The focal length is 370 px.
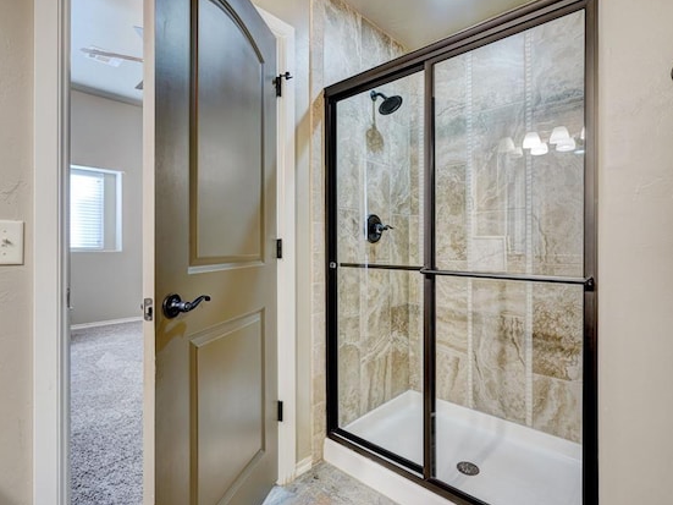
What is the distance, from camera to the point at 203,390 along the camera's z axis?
1228 mm

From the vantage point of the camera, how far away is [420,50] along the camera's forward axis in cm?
154

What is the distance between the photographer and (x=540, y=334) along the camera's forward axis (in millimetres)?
2009

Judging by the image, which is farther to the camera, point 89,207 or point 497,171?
point 89,207

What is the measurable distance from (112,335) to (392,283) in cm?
352

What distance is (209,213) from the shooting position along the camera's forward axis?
1249 mm

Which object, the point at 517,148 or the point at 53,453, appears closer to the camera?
the point at 53,453

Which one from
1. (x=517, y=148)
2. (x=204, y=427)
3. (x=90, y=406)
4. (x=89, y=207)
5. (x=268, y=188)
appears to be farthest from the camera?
(x=89, y=207)

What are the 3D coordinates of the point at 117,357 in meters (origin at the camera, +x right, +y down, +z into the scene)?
(-2.02, 0.97, 3.50)

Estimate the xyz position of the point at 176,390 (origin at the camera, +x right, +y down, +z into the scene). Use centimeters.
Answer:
(-47, 40, 111)

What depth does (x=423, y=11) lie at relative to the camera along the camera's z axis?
214cm

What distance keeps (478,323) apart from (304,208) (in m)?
1.28

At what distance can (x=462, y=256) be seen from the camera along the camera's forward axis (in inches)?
89.5

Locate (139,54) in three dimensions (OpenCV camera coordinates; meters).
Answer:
(-1.91, -1.93, 3.65)

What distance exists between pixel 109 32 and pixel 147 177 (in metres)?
3.01

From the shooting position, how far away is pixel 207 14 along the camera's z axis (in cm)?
122

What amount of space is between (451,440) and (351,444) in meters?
0.60

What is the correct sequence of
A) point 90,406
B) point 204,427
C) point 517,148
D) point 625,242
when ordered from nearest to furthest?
1. point 625,242
2. point 204,427
3. point 517,148
4. point 90,406

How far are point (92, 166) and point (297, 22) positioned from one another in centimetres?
390

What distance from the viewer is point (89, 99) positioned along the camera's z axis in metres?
4.47

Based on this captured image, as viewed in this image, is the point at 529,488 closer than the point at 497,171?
Yes

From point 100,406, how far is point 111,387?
349mm

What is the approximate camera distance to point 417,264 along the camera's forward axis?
2.44 meters
